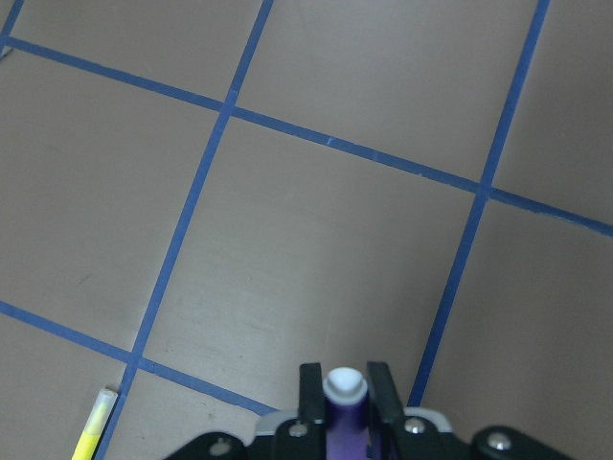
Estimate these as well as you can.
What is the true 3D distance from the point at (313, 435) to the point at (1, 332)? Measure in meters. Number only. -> 0.409
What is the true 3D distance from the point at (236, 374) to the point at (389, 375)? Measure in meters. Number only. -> 0.272
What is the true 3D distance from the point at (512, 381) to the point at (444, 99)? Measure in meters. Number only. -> 0.248
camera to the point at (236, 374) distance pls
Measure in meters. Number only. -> 0.384
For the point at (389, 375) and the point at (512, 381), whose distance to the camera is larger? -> point at (512, 381)
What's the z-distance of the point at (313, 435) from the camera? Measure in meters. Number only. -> 0.109
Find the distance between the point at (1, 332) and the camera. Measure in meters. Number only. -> 0.403
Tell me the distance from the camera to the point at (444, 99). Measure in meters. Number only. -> 0.396
